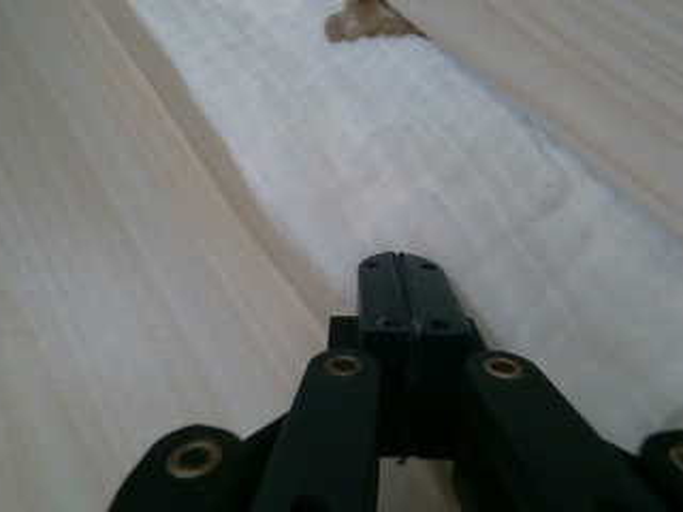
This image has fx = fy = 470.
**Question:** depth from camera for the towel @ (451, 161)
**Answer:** 117 mm

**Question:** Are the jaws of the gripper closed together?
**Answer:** Yes, the jaws of the gripper are closed together.

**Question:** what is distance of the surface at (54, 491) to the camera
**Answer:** 106 mm

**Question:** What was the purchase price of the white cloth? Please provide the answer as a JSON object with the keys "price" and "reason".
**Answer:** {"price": null, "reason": "The purchase price of the cloth cannot be determined from the photo."}

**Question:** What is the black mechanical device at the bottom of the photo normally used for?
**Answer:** Grasping and holding objects.

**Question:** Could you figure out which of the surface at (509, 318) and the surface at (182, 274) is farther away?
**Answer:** the surface at (182, 274)

